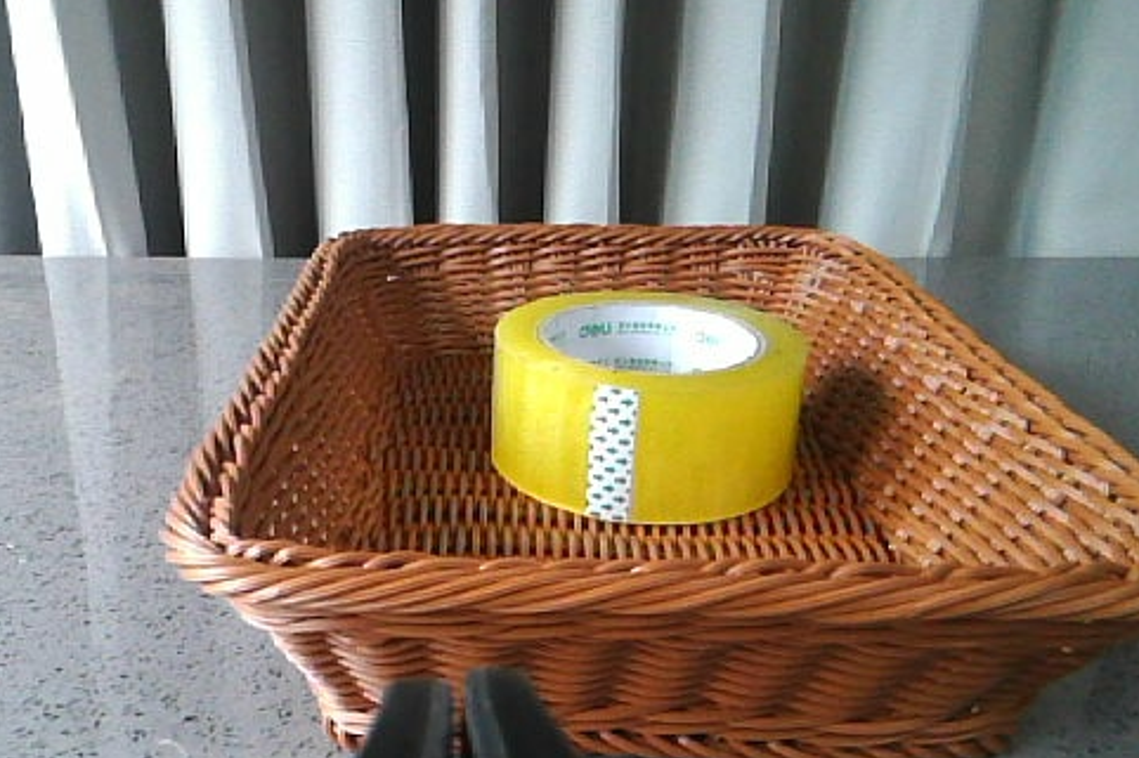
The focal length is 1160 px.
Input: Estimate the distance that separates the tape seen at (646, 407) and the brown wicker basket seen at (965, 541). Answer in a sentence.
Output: Between the tape seen at (646, 407) and the brown wicker basket seen at (965, 541), the distance is 10.3 cm.
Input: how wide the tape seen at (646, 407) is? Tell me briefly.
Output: Width-wise, the tape seen at (646, 407) comes in at 10.6 cm.
